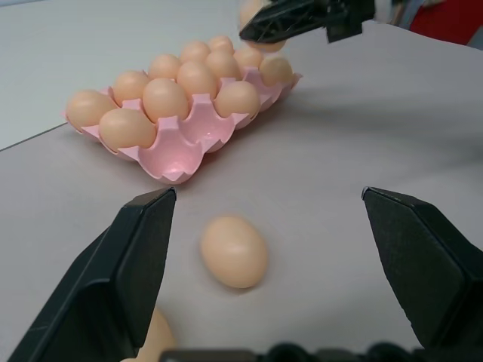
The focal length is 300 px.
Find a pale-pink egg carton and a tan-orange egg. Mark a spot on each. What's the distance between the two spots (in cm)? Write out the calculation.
Pale-pink egg carton: pixel (173, 158), depth ~ 25.3 cm
Tan-orange egg: pixel (89, 105), depth ~ 25.0 cm
Gap in the image plane ~ 8.6 cm
Depth gap = 25.3 - 25.0 = 0.3 cm
Distance = sqrt(gap in the image plane**2 + depth gap**2) = sqrt(8.6**2 + 0.3**2) = 8.6 cm
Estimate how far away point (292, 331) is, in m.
0.169
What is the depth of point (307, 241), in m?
0.215
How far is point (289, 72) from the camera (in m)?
0.335
